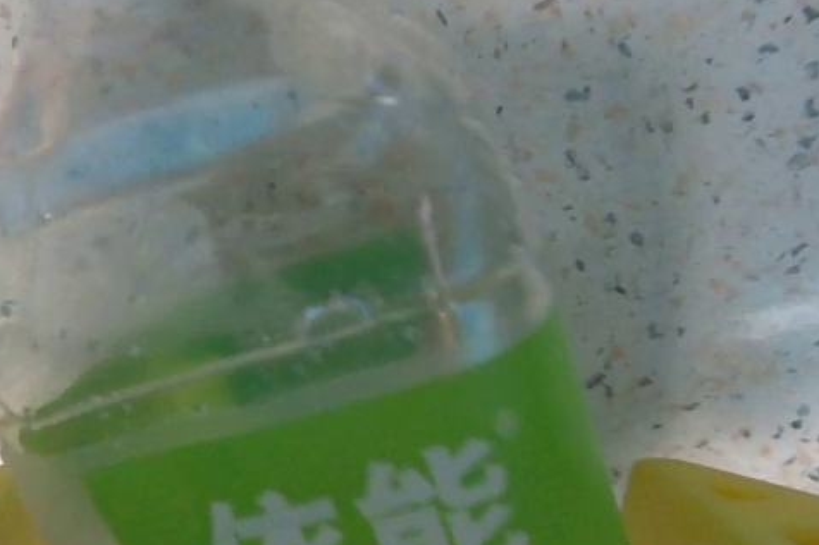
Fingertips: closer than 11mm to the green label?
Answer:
No
